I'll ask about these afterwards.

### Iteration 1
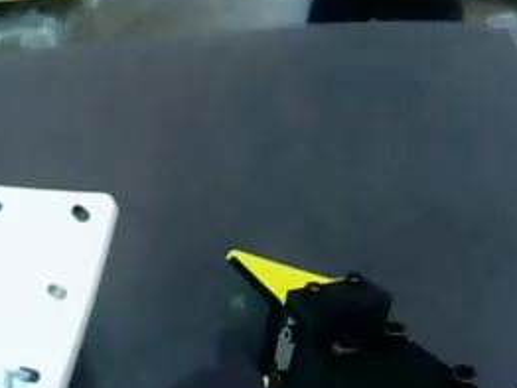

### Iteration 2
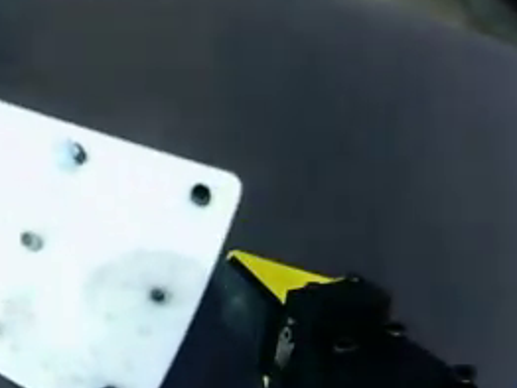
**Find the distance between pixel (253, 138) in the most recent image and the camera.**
Depth: 0.261 meters.

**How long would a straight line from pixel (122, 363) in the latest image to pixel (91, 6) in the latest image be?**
0.260 meters

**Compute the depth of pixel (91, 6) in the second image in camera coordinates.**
Close to 0.284 meters.

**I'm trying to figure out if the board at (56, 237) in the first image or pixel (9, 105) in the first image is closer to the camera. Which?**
The nearer one is the board at (56, 237) in the first image.

